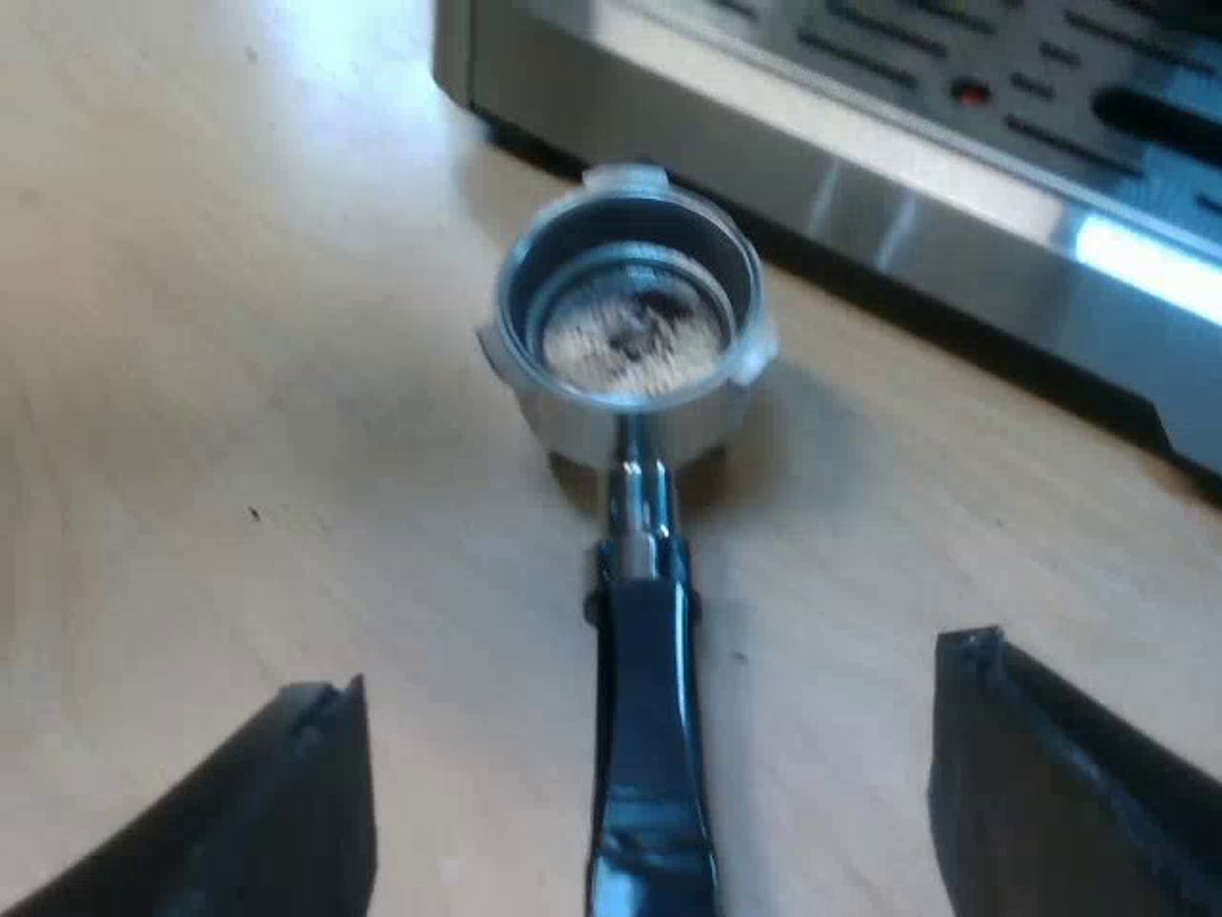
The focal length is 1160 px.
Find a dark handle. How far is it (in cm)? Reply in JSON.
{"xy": [652, 851], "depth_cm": 22.2}
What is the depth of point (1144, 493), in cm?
29.7
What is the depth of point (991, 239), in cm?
28.3
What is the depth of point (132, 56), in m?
0.412
